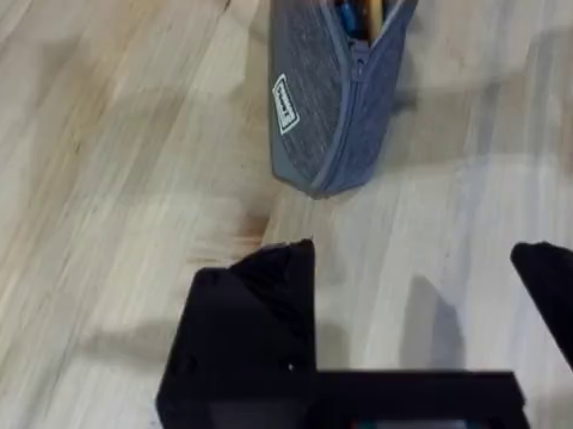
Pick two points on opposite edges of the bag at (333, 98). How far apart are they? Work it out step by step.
Physical size ≈ 9.0 cm
Edge pixels: (269, 98), (394, 98)
Apparent size = 394 - 269 = 125 px
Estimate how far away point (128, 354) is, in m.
0.278
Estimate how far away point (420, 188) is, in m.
0.350
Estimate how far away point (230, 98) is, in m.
0.344
